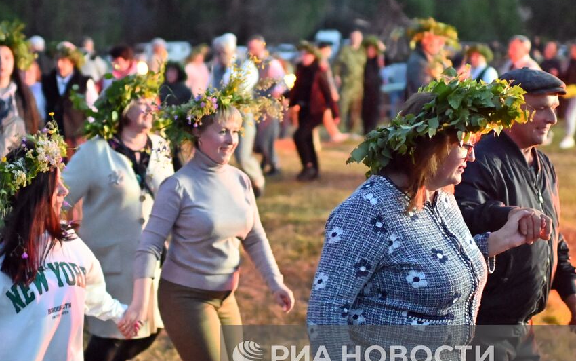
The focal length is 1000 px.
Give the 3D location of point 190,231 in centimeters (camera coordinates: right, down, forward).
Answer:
(-46, 24, 468)

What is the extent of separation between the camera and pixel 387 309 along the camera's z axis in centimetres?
336

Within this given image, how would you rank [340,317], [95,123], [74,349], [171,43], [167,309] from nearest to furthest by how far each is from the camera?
[340,317], [74,349], [167,309], [95,123], [171,43]

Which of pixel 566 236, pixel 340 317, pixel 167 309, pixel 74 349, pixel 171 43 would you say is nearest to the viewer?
pixel 340 317

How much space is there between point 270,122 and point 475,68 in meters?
3.47

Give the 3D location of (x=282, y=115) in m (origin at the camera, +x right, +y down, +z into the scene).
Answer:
(-0.03, -0.34, 5.16)

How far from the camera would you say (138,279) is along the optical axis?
4621 mm

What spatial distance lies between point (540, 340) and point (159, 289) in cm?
345

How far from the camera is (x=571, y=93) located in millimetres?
15357

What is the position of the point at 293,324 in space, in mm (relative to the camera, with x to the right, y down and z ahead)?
(42, 1093, 7683)

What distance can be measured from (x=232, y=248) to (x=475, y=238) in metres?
1.37

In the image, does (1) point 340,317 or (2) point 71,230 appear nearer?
(1) point 340,317

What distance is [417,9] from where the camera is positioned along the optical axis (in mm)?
64806

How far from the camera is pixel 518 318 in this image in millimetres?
4156

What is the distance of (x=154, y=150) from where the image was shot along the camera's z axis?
566cm

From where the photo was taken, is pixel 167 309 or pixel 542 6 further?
pixel 542 6

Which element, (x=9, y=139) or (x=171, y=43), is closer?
(x=9, y=139)

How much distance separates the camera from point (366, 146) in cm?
351

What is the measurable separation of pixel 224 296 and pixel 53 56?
7.83 meters

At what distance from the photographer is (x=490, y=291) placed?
4.14 metres

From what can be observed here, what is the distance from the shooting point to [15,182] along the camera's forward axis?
3.87 meters

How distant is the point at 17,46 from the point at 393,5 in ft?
107

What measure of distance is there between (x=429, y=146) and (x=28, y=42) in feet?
22.0
